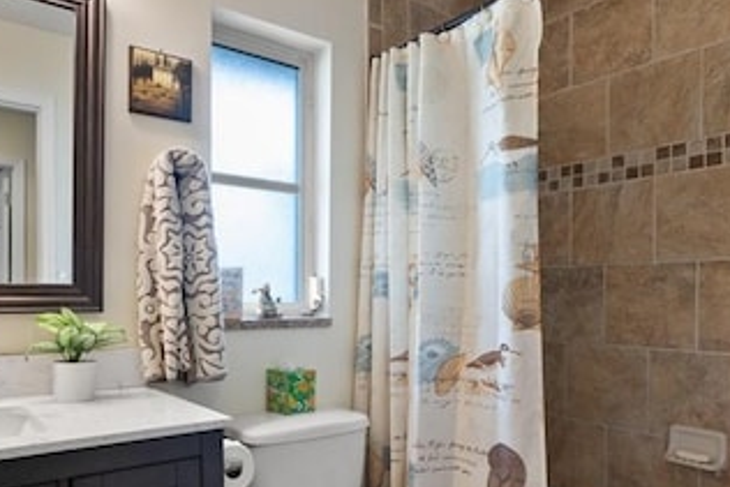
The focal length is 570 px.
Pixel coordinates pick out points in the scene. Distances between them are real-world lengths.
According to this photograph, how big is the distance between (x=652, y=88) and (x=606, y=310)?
2.64ft

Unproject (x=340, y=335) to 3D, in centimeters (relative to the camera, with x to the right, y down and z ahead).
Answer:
(-10, 34, 204)

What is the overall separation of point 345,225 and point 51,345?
107 centimetres

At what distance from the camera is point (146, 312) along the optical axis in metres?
1.50

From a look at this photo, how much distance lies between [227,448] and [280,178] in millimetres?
1010

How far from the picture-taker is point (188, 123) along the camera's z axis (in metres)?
1.70

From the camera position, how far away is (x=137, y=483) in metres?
1.03

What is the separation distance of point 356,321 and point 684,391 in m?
1.13

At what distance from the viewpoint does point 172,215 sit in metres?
1.52

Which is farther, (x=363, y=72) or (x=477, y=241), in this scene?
(x=363, y=72)

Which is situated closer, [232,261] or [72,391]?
[72,391]

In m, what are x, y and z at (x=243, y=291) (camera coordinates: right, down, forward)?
(-0.42, 0.17, 1.87)

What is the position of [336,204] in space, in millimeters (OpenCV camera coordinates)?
(-119, -128, 2065)

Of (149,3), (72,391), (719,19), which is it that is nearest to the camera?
(72,391)

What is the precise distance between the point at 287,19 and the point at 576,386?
68.6 inches

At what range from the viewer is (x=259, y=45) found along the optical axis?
2.01 metres

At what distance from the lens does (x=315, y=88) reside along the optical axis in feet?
6.96

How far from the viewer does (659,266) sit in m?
2.15

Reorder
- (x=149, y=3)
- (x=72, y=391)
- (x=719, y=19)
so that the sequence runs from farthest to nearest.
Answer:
(x=719, y=19), (x=149, y=3), (x=72, y=391)

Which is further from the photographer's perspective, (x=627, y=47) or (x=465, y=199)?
(x=627, y=47)

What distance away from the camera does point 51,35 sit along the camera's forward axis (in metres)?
1.47

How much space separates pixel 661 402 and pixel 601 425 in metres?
0.24

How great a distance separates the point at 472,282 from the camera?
5.85ft
